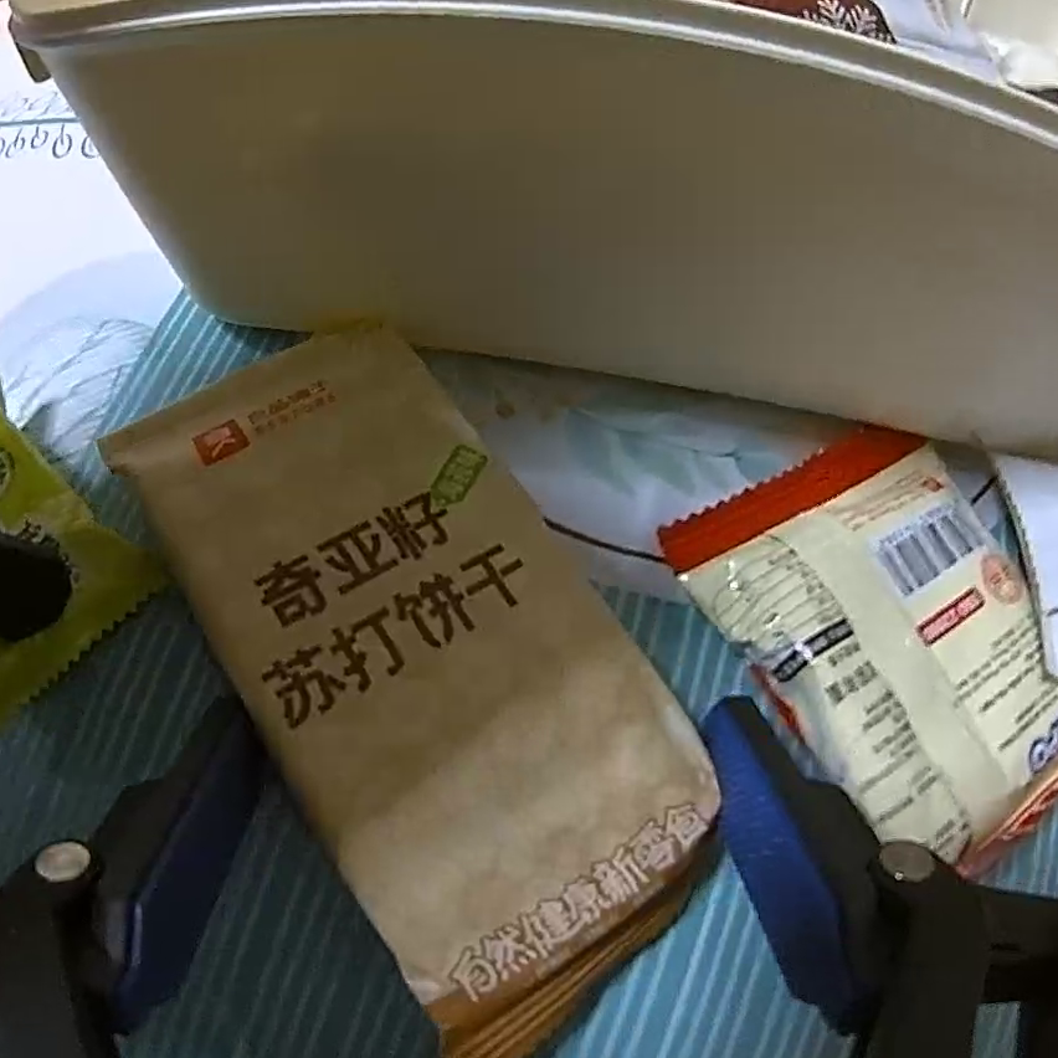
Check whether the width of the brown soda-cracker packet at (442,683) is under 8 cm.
Yes.
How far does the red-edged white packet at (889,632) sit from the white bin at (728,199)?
I'd say 7.8 cm.
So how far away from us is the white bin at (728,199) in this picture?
Roughly 9.8 cm.
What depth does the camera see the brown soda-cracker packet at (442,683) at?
Looks like 11.6 cm.
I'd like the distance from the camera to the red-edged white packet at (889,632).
The depth is 11.9 cm.
